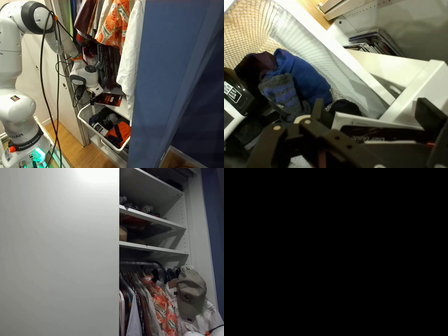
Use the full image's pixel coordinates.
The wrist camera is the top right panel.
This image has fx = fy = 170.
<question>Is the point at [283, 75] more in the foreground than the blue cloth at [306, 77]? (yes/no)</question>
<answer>yes</answer>
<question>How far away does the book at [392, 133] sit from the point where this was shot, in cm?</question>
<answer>16.3 cm</answer>
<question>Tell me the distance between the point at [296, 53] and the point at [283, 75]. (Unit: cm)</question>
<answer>7.7 cm</answer>
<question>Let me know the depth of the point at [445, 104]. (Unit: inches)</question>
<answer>7.2 in</answer>
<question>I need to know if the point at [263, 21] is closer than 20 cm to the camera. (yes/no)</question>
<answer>no</answer>
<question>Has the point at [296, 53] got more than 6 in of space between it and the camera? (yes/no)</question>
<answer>yes</answer>
